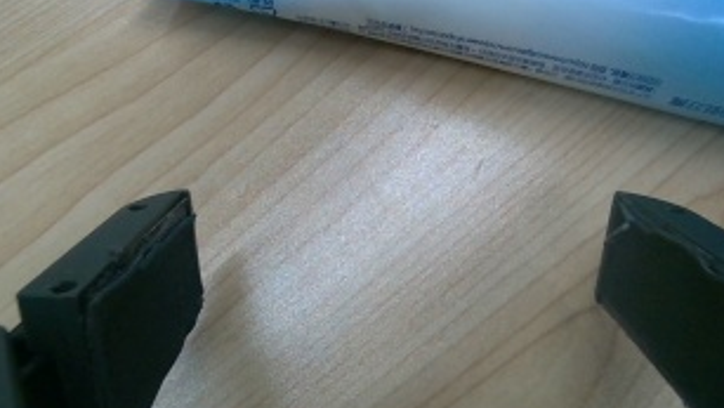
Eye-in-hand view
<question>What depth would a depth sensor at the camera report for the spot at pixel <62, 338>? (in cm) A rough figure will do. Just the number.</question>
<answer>6</answer>
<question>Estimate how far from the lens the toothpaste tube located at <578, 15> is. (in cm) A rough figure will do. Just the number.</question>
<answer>11</answer>
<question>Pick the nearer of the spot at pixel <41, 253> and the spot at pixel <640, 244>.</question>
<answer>spot at pixel <640, 244></answer>
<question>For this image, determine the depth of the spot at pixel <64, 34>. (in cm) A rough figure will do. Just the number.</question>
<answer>14</answer>
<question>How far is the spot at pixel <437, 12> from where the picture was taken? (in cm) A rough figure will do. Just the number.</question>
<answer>11</answer>
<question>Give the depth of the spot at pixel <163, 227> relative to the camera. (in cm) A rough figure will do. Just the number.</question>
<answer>8</answer>
